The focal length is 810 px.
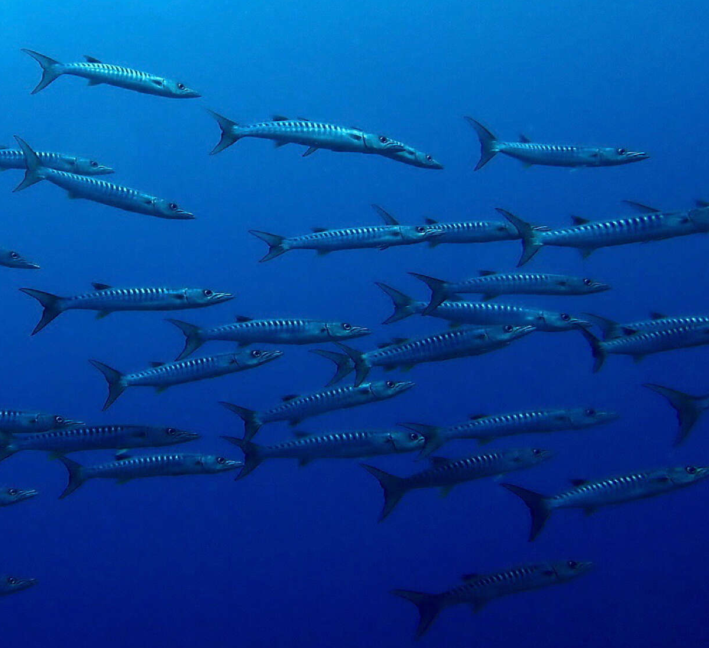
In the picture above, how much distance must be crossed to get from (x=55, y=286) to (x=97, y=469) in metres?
36.4

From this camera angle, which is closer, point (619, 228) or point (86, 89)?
point (619, 228)

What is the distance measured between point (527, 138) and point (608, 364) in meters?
19.5

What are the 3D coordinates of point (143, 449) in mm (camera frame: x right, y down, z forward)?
(-2240, 1325, 8649)

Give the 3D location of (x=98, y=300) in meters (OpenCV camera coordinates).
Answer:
(-2.51, -0.24, 7.87)

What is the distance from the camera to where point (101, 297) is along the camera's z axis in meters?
7.87

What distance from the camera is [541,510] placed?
755 centimetres

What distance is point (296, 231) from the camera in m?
42.5

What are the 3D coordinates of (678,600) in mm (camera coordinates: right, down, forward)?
(7177, 6110, 18700)

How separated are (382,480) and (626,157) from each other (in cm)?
435

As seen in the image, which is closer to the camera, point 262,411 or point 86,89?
point 262,411

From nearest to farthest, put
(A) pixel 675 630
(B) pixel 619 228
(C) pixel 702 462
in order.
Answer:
(B) pixel 619 228, (A) pixel 675 630, (C) pixel 702 462

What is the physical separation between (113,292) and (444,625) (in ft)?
44.2

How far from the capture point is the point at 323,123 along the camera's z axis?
26.4 feet

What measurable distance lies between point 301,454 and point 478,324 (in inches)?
83.6

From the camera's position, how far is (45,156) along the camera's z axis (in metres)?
8.26

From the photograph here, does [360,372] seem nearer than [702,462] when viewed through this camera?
Yes

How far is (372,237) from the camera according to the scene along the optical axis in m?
8.23

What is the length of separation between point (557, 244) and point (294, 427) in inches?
131

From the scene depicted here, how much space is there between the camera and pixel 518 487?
7.30 meters

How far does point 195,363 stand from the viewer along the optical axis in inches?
310

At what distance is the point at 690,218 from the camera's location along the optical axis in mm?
7102

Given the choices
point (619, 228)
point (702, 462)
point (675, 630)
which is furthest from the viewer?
point (702, 462)
